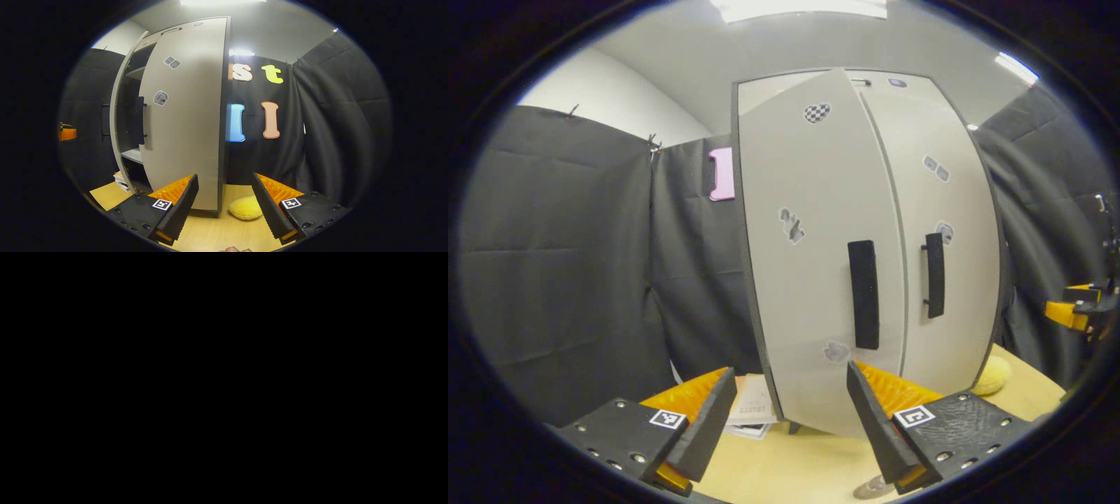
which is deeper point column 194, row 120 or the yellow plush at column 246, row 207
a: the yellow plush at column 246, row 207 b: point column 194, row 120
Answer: a: the yellow plush at column 246, row 207
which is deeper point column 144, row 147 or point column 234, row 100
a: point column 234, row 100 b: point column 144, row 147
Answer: a: point column 234, row 100
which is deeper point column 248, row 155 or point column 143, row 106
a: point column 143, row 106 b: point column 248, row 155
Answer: b: point column 248, row 155
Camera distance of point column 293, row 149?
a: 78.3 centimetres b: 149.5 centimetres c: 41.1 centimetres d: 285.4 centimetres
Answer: a: 78.3 centimetres
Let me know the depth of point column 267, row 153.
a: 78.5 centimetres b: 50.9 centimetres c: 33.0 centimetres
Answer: a: 78.5 centimetres
